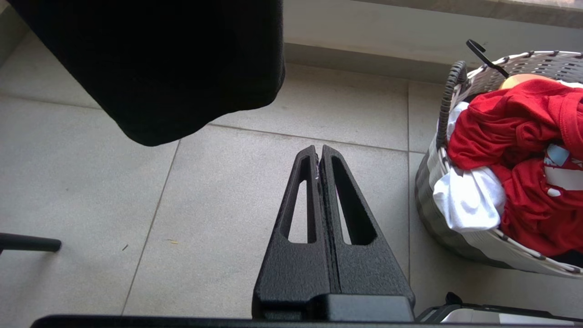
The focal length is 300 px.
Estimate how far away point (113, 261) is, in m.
0.668
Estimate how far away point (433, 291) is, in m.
0.648
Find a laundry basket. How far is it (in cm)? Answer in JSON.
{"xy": [486, 246], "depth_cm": 43.7}
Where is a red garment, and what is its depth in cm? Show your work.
Position in the image: (523, 117)
Endpoints: (515, 86), (515, 239)
Size in pixels = 239 - 86 = 153 px
True size ≈ 19.4 cm
Depth = focal length * true size / size in pixels = 300 * 19.4 / 153 = 38.0 cm
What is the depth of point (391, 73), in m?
0.867
